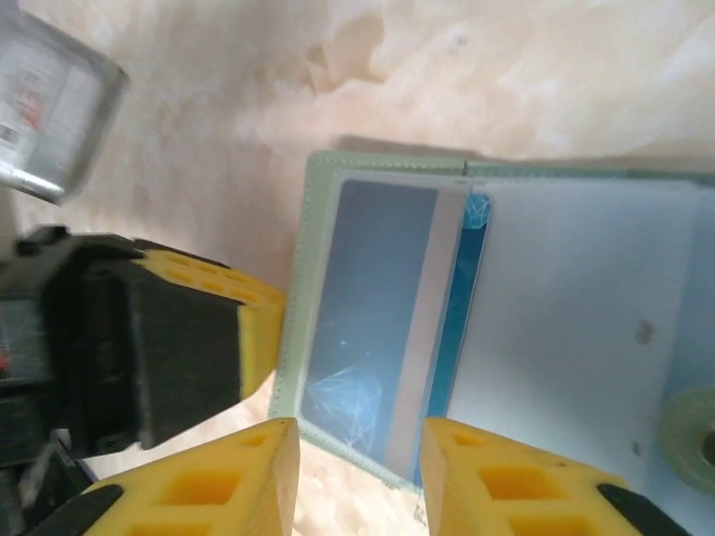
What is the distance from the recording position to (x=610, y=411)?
106 millimetres

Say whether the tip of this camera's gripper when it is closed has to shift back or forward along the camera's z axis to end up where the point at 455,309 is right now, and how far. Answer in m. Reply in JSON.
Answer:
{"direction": "forward", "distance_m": 0.036}

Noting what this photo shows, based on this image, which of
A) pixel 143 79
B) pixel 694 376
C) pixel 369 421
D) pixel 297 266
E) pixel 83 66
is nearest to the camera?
pixel 694 376

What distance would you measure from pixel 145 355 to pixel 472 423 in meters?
0.10

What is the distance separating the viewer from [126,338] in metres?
0.14

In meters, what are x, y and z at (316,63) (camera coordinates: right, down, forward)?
(-0.017, -0.086, 0.179)

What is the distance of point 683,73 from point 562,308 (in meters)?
0.06

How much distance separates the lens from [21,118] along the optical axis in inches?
4.60

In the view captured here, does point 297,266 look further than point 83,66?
Yes

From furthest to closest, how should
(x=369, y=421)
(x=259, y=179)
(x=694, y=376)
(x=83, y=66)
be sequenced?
(x=259, y=179) > (x=369, y=421) > (x=83, y=66) > (x=694, y=376)

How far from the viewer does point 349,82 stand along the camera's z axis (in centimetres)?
16.8

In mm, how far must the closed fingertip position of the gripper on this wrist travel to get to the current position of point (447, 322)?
50

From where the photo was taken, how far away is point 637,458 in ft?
0.34

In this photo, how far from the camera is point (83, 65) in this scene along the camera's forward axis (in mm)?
119

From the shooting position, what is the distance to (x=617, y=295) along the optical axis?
0.11 metres

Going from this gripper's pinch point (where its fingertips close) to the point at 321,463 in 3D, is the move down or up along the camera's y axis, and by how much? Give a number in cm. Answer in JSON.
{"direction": "down", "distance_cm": 4.1}

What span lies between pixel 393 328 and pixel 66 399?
0.10m

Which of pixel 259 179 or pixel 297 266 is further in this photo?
pixel 259 179

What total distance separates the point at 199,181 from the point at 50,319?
0.457 ft

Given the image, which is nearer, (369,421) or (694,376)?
(694,376)

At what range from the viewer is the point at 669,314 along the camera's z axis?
0.333 feet

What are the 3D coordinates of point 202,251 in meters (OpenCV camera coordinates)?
(-0.082, -0.011, 0.233)

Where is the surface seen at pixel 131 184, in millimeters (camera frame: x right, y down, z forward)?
(-151, -59, 291)

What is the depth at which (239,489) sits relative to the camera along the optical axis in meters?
0.06

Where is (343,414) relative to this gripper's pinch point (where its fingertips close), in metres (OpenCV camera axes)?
(-0.006, 0.014, 0.059)

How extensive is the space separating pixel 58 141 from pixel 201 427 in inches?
6.38

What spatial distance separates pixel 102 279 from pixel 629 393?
0.477ft
